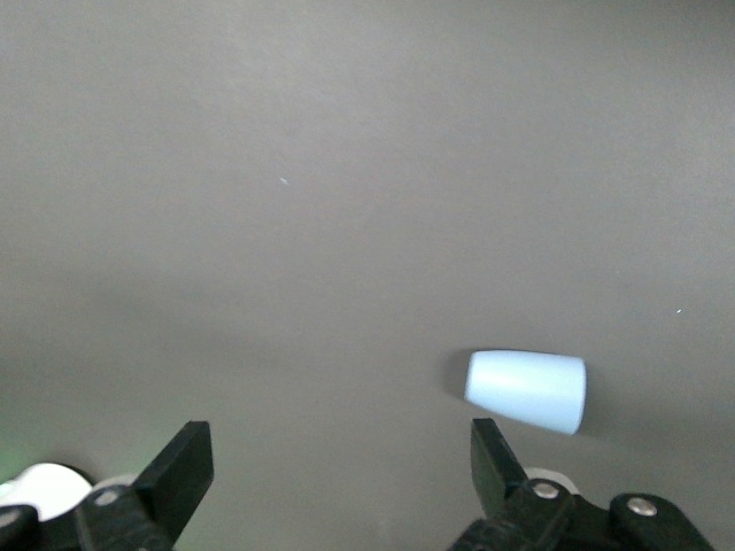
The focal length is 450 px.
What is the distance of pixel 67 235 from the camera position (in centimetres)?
57.5

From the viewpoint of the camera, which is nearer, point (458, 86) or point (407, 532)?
point (458, 86)

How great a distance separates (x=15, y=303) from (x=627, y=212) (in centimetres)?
77.1

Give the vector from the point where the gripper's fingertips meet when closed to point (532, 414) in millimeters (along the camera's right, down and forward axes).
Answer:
(167, 68, 266)

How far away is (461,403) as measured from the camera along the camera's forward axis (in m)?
0.51

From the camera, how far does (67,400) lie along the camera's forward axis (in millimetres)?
612

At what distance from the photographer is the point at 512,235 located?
0.47 m

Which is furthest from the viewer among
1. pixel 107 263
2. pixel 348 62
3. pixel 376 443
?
pixel 107 263

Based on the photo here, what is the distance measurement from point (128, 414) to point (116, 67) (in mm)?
443

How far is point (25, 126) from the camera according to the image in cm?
56.5

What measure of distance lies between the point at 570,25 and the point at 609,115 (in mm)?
96

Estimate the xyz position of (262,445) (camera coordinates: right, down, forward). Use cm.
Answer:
(-13.8, 21.0, 56.2)

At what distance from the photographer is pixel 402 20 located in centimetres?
46.2

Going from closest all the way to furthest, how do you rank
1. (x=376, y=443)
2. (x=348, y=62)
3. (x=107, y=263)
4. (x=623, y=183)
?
(x=623, y=183) → (x=348, y=62) → (x=376, y=443) → (x=107, y=263)

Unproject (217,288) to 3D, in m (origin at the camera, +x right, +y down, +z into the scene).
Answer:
(-0.188, 0.010, 0.544)

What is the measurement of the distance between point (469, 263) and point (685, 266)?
213 millimetres

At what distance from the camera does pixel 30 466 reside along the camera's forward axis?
2.106ft

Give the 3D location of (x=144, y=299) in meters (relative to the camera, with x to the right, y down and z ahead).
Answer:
(-0.290, 0.024, 0.565)

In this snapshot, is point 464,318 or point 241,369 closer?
point 464,318

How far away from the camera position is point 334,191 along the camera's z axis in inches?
19.71

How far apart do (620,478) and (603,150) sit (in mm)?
350

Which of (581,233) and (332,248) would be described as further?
(332,248)

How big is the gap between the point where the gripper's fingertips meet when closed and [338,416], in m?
0.39

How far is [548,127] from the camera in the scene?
45.0 centimetres

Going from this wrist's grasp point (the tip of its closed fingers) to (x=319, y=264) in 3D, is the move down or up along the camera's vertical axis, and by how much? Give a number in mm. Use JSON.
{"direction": "up", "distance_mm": 81}

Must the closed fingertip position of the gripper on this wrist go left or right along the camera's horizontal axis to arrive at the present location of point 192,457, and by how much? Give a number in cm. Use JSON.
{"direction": "left", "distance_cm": 4.5}

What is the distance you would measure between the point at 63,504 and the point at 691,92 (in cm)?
87.7
